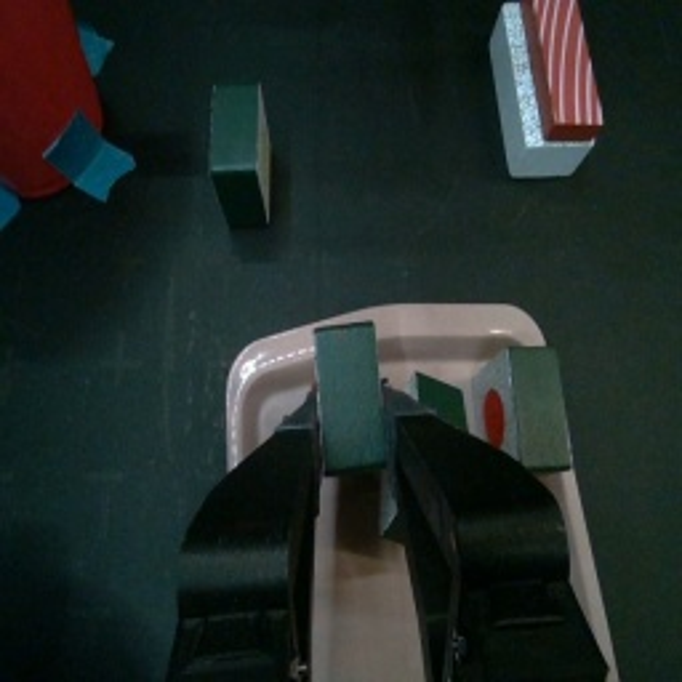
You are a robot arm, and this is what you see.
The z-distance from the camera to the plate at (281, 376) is 18.7 cm.
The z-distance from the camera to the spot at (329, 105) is 22.8 cm.
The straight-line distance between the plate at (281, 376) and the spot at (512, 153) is 14.9 cm.
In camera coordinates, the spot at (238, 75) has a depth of 23.0 cm.
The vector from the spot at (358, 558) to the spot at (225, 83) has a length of 19.6 cm.
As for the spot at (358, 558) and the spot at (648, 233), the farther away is the spot at (648, 233).
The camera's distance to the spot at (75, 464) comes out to 18.2 cm.
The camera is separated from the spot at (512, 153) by 21.9 cm.
